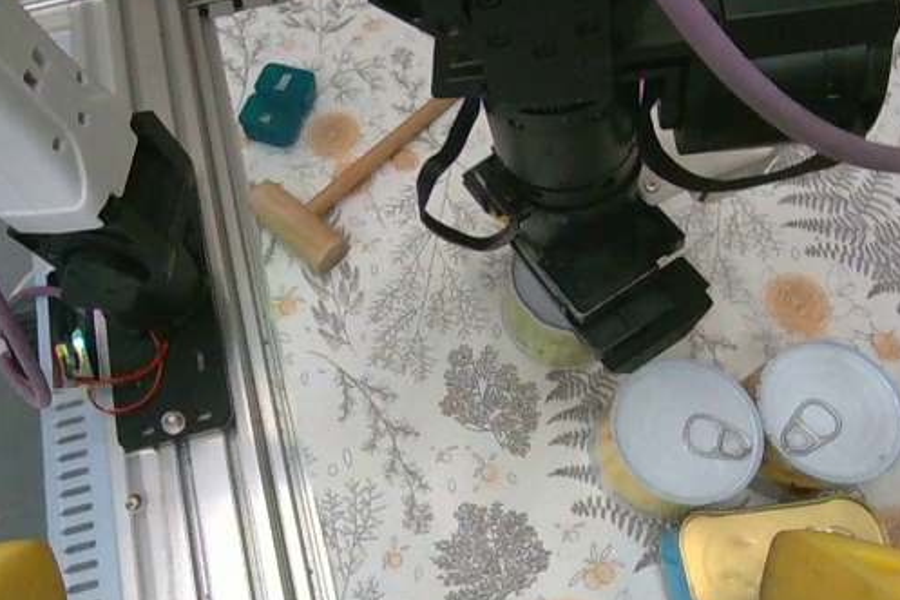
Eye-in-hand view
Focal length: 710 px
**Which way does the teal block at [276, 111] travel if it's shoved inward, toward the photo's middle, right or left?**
right

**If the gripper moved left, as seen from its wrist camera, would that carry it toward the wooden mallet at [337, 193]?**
yes

